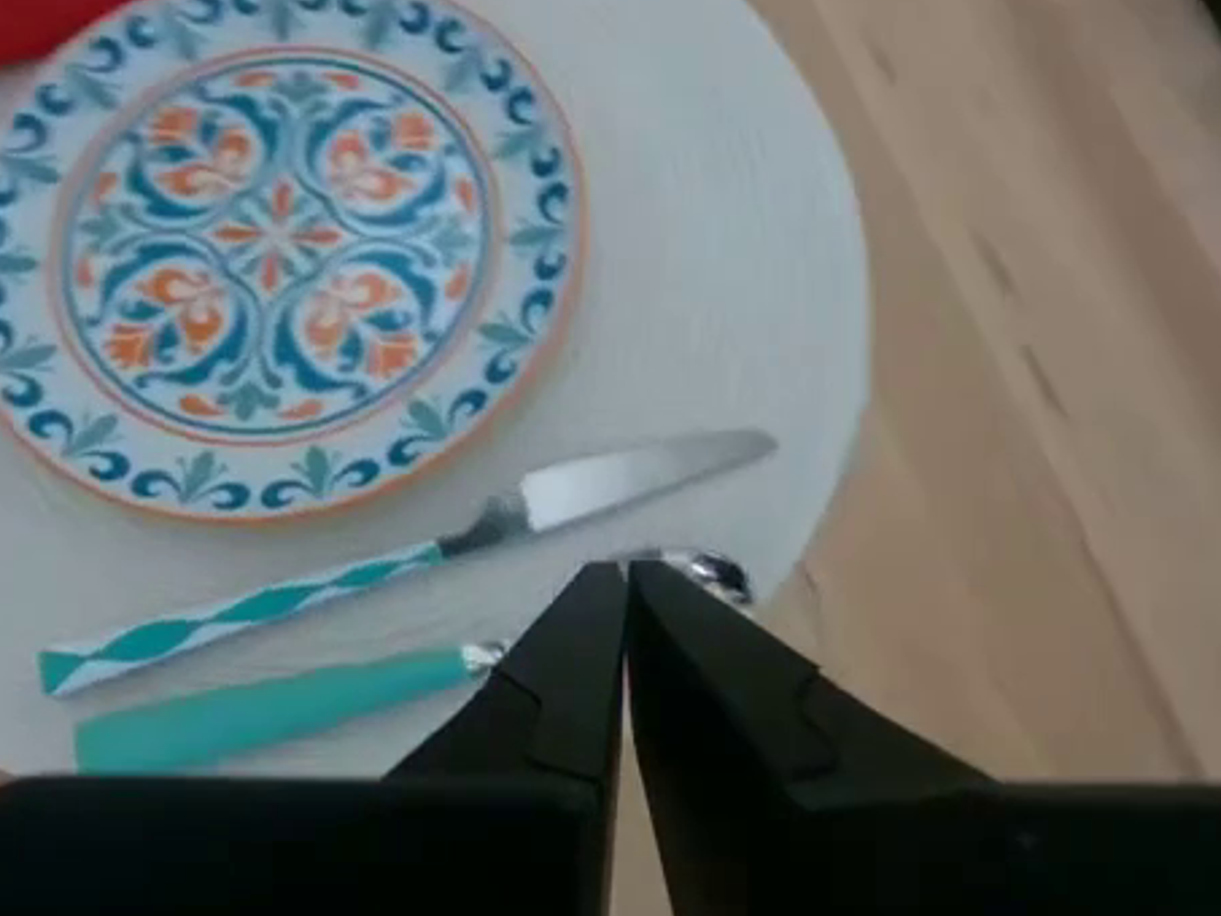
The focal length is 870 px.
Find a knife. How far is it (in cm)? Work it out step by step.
Location: (575, 491)
Edge pixels: (39, 669), (752, 431)
Apparent span = sqrt((752 - 39)^2 + (669 - 431)^2) = 752 px
True span ≈ 22.4 cm
Distance = focal length * true span / apparent span = 870 * 22.4 / 752 = 25.9 cm
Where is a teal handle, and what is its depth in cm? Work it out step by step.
Location: (187, 734)
Edge pixels: (76, 757), (468, 670)
Apparent span = sqrt((468 - 76)^2 + (757 - 670)^2) = 402 px
True span ≈ 10.9 cm
Distance = focal length * true span / apparent span = 870 * 10.9 / 402 = 23.6 cm
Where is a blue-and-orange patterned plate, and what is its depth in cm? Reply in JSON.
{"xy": [270, 251], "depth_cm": 28.9}
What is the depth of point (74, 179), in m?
0.29
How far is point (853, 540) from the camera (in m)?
0.27
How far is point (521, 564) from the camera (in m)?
0.26
